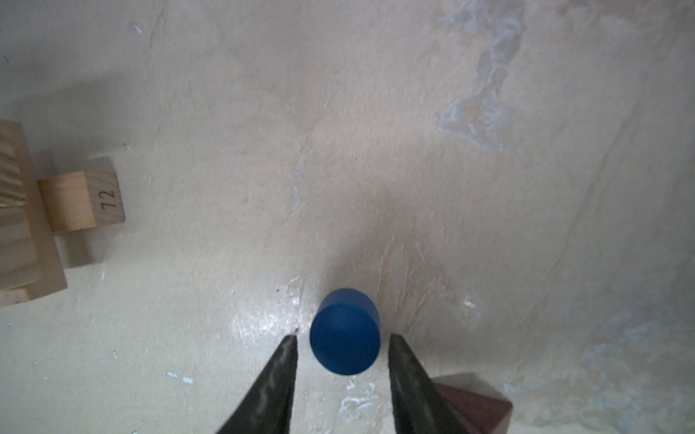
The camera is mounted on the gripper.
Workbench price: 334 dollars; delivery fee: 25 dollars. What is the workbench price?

334 dollars

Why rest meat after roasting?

Resting helps the meat keep more of its juices when it is cut.

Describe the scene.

A blue cylinder stands on a worn, pale surface near two dark gripper fingers at the bottom. On the left are light wooden pieces, including a block marked 72. A dark reddish object is partly visible behind the right finger.

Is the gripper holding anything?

It doesn't seem to be gripping anything, though its open fingers are on either side of the near end of a blue cylinder.

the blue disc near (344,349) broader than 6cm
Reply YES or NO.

NO

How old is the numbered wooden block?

I can't tell the block's age from the photo.

